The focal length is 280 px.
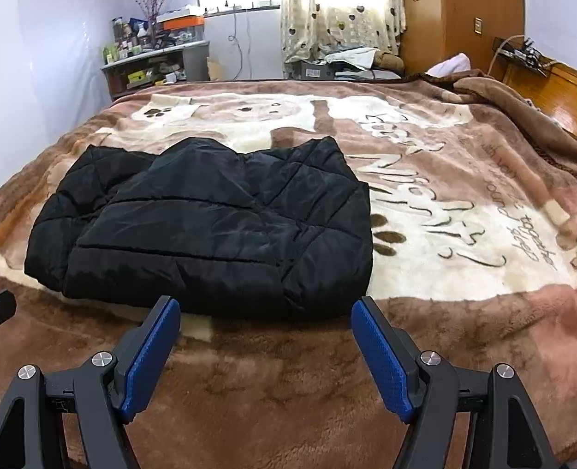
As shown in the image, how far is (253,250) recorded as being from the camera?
0.263 meters

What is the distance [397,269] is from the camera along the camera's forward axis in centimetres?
38.9

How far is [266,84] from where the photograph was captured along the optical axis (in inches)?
46.49

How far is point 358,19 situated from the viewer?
5.177ft

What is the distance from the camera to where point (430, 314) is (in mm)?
322

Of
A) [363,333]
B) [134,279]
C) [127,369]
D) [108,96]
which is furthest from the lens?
[108,96]

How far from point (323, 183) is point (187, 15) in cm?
204.2

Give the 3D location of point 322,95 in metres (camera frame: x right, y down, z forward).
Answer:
(0.144, -0.556, 1.042)

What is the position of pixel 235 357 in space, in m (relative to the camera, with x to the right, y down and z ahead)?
(-0.055, 0.134, 0.283)

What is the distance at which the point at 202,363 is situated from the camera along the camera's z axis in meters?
0.276

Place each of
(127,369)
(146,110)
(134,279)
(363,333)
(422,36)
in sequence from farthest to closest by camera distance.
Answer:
1. (422,36)
2. (146,110)
3. (134,279)
4. (363,333)
5. (127,369)

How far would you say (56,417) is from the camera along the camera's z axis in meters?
0.055

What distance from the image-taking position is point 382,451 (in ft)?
0.654

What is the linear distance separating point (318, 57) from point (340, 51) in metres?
0.164

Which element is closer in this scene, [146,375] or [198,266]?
[146,375]

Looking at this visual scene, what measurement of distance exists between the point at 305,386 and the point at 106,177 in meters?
0.354

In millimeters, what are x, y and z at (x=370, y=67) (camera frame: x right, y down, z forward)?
(558, -1082, 1580)

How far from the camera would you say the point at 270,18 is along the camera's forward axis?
1647 mm

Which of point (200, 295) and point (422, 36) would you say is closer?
point (200, 295)

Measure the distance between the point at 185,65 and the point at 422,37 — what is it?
151.3cm

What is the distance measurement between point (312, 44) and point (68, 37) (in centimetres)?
169.5

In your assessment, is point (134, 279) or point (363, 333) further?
point (134, 279)

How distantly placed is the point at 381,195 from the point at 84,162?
0.515 meters
